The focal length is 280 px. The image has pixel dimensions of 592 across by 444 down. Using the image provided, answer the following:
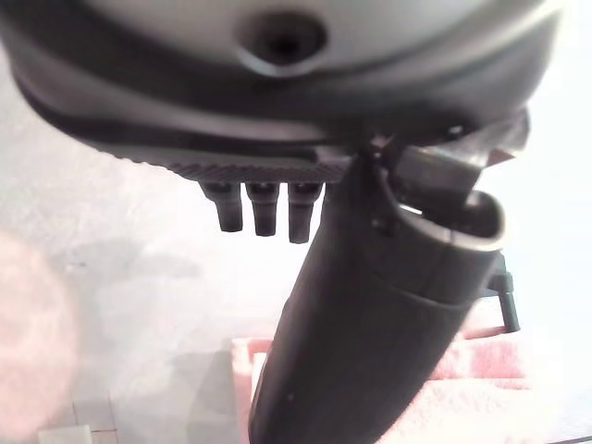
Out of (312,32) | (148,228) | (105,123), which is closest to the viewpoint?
(312,32)

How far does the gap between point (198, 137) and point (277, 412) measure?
92 mm

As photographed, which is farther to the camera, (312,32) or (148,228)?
(148,228)

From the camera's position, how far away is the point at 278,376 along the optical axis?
0.093m

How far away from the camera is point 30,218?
0.450 metres

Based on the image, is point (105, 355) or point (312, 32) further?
point (105, 355)

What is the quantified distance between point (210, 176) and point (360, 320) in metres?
0.062

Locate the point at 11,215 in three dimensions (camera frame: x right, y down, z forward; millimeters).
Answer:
(-473, -28, 453)

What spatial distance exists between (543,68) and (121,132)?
0.309 feet

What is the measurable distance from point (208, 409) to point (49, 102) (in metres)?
0.505

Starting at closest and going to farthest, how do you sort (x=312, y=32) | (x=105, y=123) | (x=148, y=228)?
1. (x=312, y=32)
2. (x=105, y=123)
3. (x=148, y=228)

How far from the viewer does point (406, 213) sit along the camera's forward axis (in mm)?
54

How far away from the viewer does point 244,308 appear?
42.9 centimetres

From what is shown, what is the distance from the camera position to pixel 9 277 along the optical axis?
0.465 meters

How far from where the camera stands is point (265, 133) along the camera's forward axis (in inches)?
2.41

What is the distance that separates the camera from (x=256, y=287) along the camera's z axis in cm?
42.4

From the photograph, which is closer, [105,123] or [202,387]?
[105,123]

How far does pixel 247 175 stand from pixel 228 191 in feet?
0.204

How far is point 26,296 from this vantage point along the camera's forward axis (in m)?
0.465

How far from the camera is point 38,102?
78 mm

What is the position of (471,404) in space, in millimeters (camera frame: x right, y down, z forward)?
(192, 191, 309)

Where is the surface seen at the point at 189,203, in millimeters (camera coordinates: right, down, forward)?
(-165, -43, 421)

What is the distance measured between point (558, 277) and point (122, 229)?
0.635m
